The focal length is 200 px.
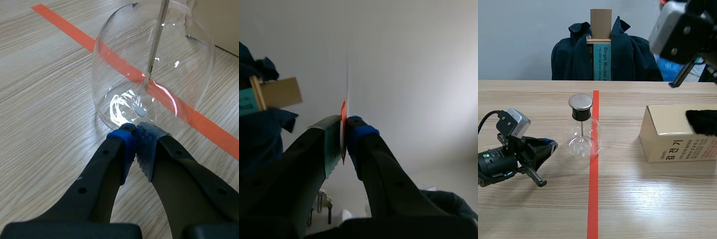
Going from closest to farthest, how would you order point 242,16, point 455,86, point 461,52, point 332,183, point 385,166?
point 385,166, point 242,16, point 461,52, point 455,86, point 332,183

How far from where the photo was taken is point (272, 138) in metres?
0.54

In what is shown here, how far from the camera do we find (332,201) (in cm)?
236.9

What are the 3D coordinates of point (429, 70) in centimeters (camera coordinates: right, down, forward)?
(41.8, -28.9, 113.1)

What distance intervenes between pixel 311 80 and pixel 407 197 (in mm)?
1040

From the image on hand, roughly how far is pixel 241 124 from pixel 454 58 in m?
1.11

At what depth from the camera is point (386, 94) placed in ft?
4.00

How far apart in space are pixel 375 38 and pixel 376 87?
31.4 cm

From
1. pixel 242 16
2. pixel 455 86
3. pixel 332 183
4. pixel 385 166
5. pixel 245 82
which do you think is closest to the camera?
pixel 385 166

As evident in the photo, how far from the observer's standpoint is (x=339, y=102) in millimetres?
1202

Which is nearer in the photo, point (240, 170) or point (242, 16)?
point (240, 170)

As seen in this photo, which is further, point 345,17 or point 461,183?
point 461,183

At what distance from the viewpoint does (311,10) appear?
2.576ft

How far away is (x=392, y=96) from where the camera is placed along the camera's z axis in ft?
4.09

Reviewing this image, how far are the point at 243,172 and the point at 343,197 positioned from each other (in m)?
2.00

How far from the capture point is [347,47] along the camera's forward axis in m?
0.94

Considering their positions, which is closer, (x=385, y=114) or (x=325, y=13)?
(x=325, y=13)

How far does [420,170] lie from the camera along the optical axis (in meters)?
2.26

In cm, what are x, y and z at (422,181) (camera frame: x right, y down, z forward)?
(75.3, 73.5, 228.5)

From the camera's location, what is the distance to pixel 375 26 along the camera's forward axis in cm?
88.2

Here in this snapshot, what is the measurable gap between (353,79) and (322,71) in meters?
0.18

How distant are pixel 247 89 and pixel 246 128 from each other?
0.327 ft

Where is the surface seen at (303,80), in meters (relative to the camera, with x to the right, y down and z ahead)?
(-0.286, -0.206, 1.031)
